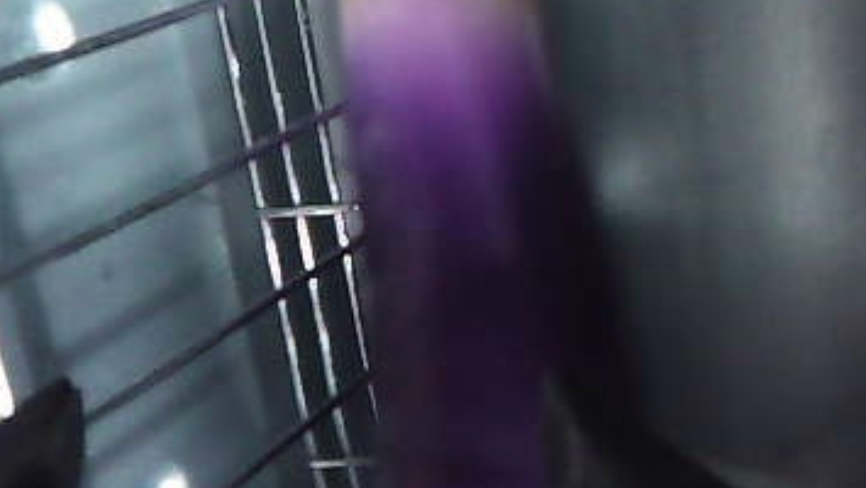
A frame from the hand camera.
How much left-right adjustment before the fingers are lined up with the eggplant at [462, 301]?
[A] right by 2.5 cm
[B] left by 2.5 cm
[A] right by 2.5 cm
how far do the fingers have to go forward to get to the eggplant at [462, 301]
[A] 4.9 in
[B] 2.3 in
[B] 2.3 in
